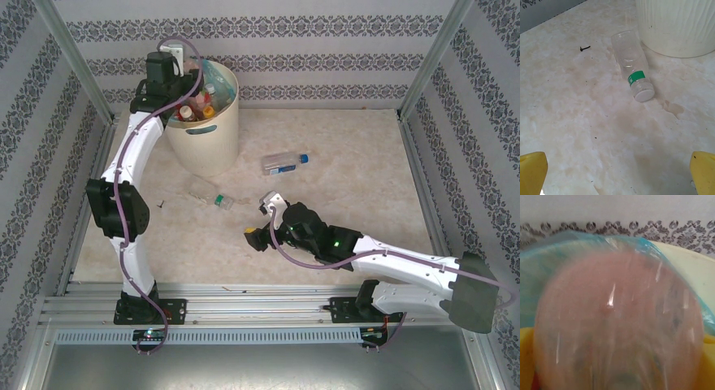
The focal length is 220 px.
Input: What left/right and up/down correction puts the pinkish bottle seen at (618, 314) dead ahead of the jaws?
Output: right: 0.1 inches; up: 0.9 inches
